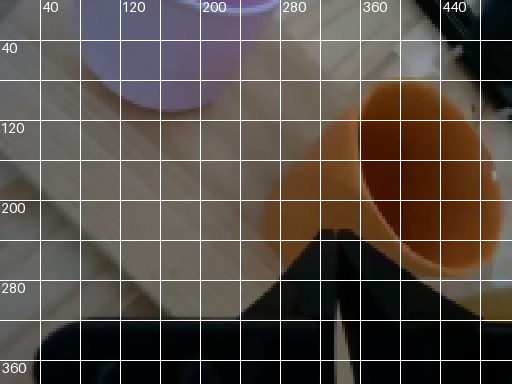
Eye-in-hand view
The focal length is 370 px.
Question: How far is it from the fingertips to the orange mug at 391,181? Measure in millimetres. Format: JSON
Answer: {"result_mm": 124}

